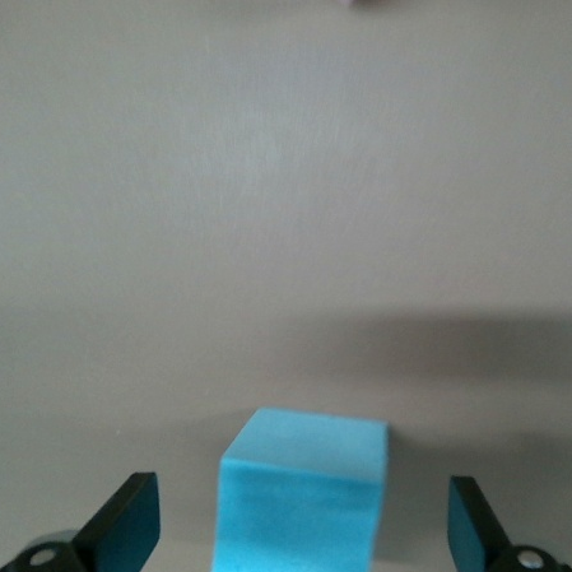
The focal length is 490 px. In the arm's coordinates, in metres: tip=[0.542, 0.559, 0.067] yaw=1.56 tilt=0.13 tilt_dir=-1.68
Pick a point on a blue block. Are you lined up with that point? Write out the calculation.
Blue block: at (302, 474)
Where the gripper would land: (324, 445)
Error right in the image ≈ -0.006 m
Error up in the image ≈ -0.004 m
Image right, in the arm's axes = (cos(yaw), sin(yaw)) = (cos(1.56), sin(1.56)) = (0.011, 1.000)
Image up, in the arm's axes = (-sin(yaw), cos(yaw)) = (-1.000, 0.011)
Move = error right × image right + error up × image up = -0.006 × (0.011, 1.000) + (-0.004) × (-1.000, 0.011) = (0.004, -0.006) m
Target = tip + move = (0.542, 0.559) + (0.004, -0.006) = (0.546, 0.553) m
Length of the move = √(0.004² + (-0.006)²) = 0.007 m
Lined up (within 0.02 m)? 0.007 < 0.02, so yes
